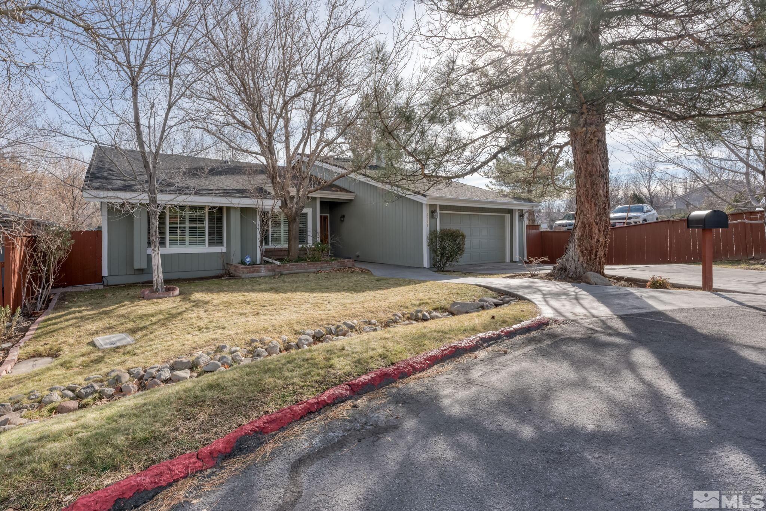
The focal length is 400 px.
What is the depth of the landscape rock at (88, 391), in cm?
410.2
